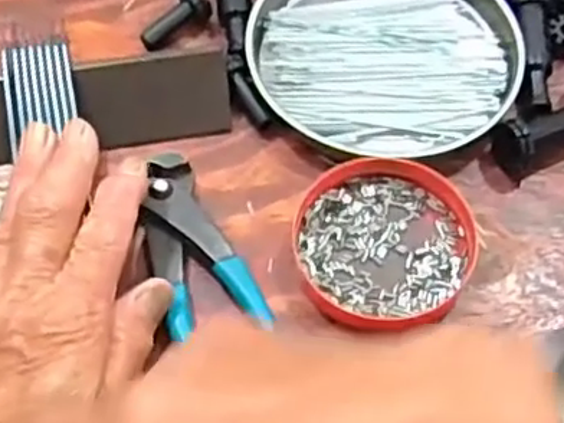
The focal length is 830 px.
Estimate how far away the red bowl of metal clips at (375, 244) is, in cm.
37.1
